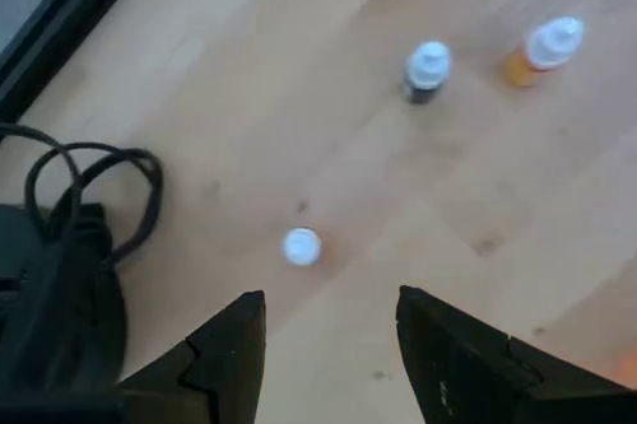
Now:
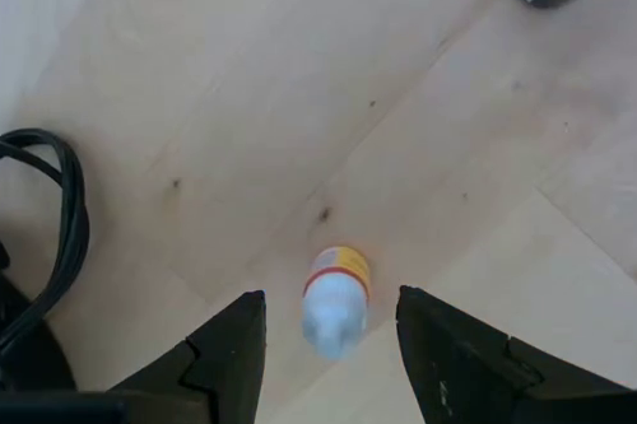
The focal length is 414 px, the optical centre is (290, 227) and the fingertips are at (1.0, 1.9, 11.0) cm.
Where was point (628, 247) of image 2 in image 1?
[470, 231]
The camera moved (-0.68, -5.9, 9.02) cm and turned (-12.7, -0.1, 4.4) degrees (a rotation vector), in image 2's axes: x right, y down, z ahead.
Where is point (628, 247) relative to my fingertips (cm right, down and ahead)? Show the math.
Match in image 1: (470, 231)
Lens distortion: small
Without the rotation = (470, 231) rotated by (12.7, 0.1, -4.4) degrees = (472, 124)
Parallax in x = 472 − 628 = -156 px
Pixels from centre = 472 − 290 = 182 px
Depth = (focal length × move right − pixels from centre × move ahead) / parallax = (414 × (-0.68) − 182 × 9.02) / (-156) = (-281.52 − 1641.64) / (-156) = -1923.16 / (-156) = 12.3 cm
Right of the camera ≈ 10.2 cm
Down from the camera ≈ 0.6 cm
From the fingertips = (right, down, depth) − fingertips = (10.2, 0.6, 12.3) − (1.0, 1.9, 11.0) = (9.2, -1.3, 1.3) cm
Would closing now pinch that exact spot? no
